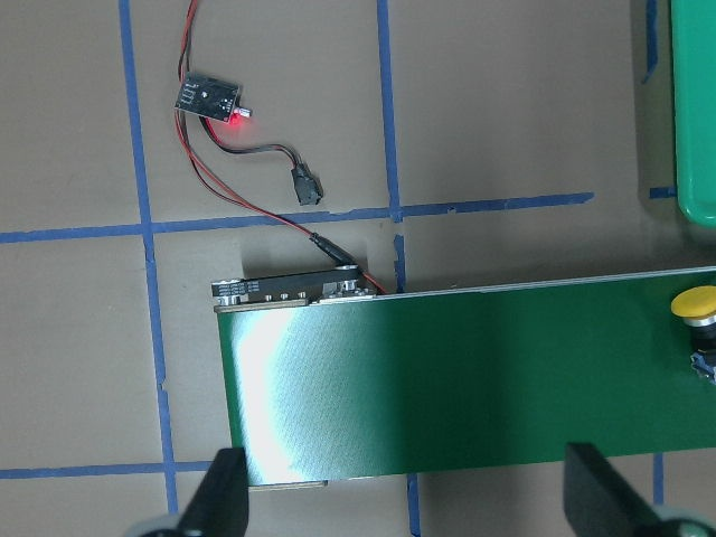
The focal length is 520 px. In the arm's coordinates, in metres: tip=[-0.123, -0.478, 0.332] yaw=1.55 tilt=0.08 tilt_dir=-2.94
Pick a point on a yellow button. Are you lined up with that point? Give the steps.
Yellow button: pixel (695, 302)
Spot straight below the gripper: (384, 327)
Error right in the picture: about 0.247 m
Error up in the picture: about 0.016 m
Picture right, in the arm's axes = (cos(yaw), sin(yaw)) = (cos(1.55), sin(1.55)) = (0.021, 1.000)
Picture up, in the arm's axes = (-sin(yaw), cos(yaw)) = (-1.000, 0.021)
Move = error right * picture right + error up * picture up = 0.247 * (0.021, 1.000) + 0.016 * (-1.000, 0.021) = (-0.011, 0.247) m
New position = tip + move = (-0.123, -0.478) + (-0.011, 0.247) = (-0.134, -0.231) m
Distance to move = sqrt((-0.011)^2 + 0.247^2) = 0.247 m
Lined up (within 0.02 m)? 0.247 >= 0.02, so no
